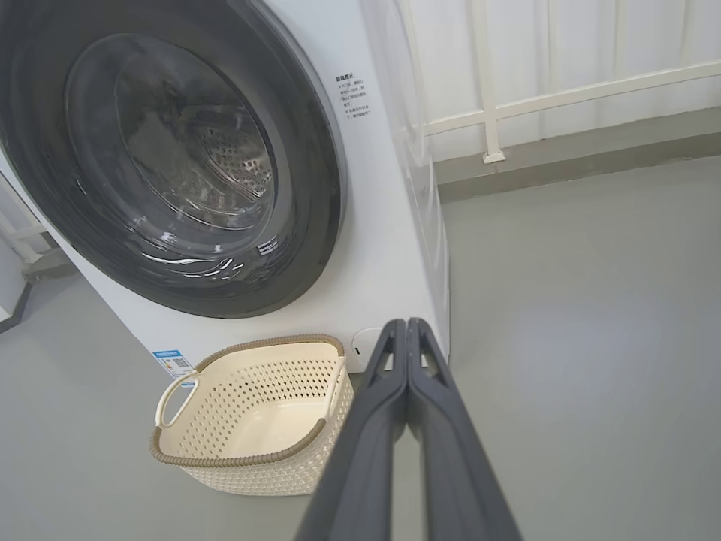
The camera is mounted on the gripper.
Identify the one closer to the camera: the point at (x=231, y=430) or the white railing near (x=592, y=92). Between the point at (x=231, y=430) and the white railing near (x=592, y=92), the one that comes first in depth is the point at (x=231, y=430).
Which of the point at (x=601, y=106) and the point at (x=118, y=430) is at the front, depth-wise? In this photo, of the point at (x=601, y=106) and the point at (x=118, y=430), the one closer to the camera is the point at (x=118, y=430).
How far is the white railing near (x=592, y=92) away from the point at (x=67, y=418)? The white railing near (x=592, y=92) and the point at (x=67, y=418) are 1.568m apart.
How far off is the point at (x=562, y=167) from whoever took this picture? From the lens, the point at (x=562, y=167) is about 1.055m away.
does the camera sit more than 0.5m from the point at (x=470, y=180) yes
